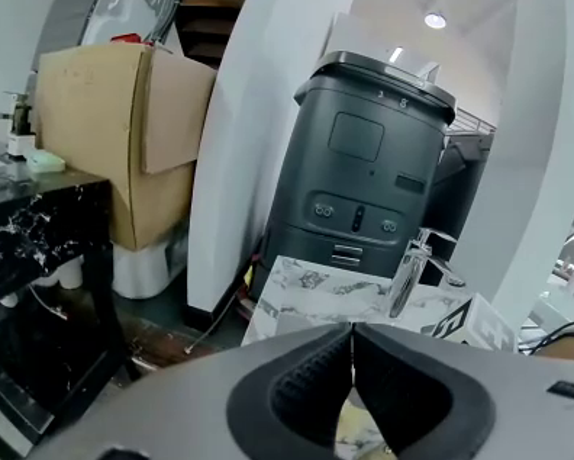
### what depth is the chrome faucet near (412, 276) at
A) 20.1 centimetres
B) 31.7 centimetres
B)

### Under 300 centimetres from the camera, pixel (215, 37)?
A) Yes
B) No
A)

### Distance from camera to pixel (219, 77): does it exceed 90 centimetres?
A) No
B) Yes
A)

